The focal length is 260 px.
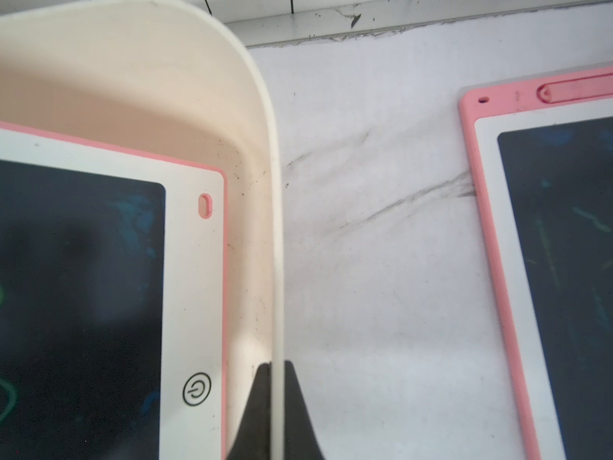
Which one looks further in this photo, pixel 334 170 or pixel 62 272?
pixel 334 170

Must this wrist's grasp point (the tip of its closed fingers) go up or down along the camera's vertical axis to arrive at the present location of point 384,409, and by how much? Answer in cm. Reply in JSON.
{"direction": "down", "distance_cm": 2.6}

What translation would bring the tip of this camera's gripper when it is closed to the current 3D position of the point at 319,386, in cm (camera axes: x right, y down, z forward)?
(1.7, 1.9, 3.0)

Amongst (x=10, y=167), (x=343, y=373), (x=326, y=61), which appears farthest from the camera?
(x=326, y=61)

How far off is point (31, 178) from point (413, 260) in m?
0.147

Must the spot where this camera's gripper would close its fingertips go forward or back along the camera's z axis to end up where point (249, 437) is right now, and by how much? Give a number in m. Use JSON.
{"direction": "back", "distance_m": 0.039}

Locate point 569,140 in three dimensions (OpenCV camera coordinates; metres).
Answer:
(0.118, -0.038, 0.132)

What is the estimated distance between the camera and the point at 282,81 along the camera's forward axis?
148 mm

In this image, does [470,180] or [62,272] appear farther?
[470,180]

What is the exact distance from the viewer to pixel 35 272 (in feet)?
0.202

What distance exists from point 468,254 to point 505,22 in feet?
0.379

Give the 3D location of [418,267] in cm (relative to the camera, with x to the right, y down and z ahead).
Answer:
(5.2, 1.7, 13.1)

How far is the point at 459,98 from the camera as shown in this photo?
14.2cm

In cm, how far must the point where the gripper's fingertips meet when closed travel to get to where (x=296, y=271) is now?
4.9

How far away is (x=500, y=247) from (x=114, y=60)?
169 millimetres

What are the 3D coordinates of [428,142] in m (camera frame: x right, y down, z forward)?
(0.061, -0.041, 0.139)

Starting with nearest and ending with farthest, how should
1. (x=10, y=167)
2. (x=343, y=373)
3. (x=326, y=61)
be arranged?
(x=10, y=167) < (x=343, y=373) < (x=326, y=61)

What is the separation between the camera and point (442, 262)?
13.1cm

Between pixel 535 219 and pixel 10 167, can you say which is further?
pixel 535 219

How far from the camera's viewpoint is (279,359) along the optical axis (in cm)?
7.0

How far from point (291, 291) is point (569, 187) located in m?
0.132

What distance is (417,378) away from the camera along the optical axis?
0.407 ft

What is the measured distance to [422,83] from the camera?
144 millimetres

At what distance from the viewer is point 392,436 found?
12.1 cm

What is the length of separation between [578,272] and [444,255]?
51mm

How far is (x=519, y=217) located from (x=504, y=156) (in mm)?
27

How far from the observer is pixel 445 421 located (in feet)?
0.398
